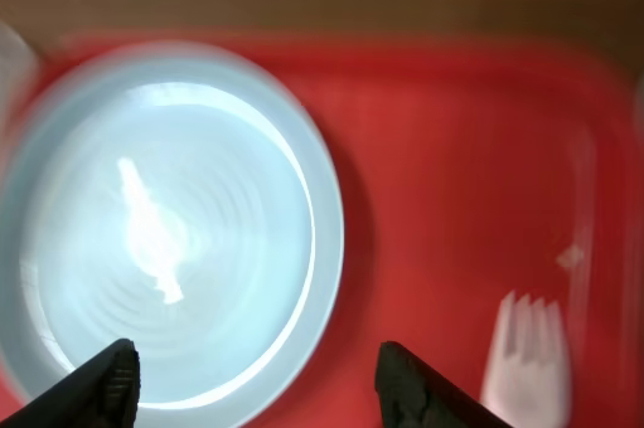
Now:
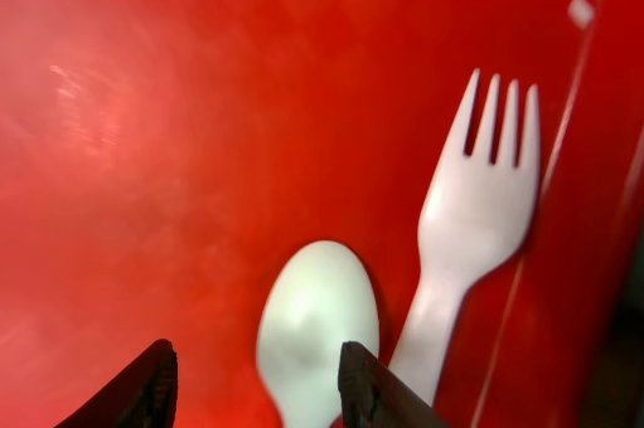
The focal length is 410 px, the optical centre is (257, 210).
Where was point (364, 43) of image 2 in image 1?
[428, 275]
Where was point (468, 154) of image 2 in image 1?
[512, 354]
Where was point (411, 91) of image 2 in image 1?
[464, 307]
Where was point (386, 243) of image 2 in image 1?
hidden
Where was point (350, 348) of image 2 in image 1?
on the gripper
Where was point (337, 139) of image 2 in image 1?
[415, 339]
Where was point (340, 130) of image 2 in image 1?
[417, 333]
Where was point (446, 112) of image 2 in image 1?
[491, 322]
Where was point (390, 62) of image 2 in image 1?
[446, 288]
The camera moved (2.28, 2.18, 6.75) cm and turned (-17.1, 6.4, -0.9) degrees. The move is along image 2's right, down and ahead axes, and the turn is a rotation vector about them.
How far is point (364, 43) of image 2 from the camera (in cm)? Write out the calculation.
In image 1: (428, 275)
Lens distortion: small
Without the rotation = (428, 275) rotated by (17.1, -6.4, 0.9) degrees = (376, 154)
Parallax in y = 154 − 43 = 111 px
Pixels from centre = 154 − 210 = -56 px
Depth = (focal length × move down − pixels from centre × move ahead) ÷ parallax = (410 × 2.18 − (-56) × 6.75) ÷ 111 = (893.8 − (-378)) ÷ 111 = 1271.8 ÷ 111 = 11.5 cm
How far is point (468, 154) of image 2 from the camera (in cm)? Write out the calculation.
In image 1: (512, 354)
Lens distortion: small
Without the rotation = (512, 354) rotated by (17.1, -6.4, 0.9) degrees = (439, 225)
Parallax in y = 225 − 154 = 71 px
Pixels from centre = 225 − 210 = 15 px
Depth = (focal length × move down − pixels from centre × move ahead) ÷ parallax = (410 × 2.18 − 15 × 6.75) ÷ 71 = (893.8 − 101.25) ÷ 71 = 792.55 ÷ 71 = 11.2 cm
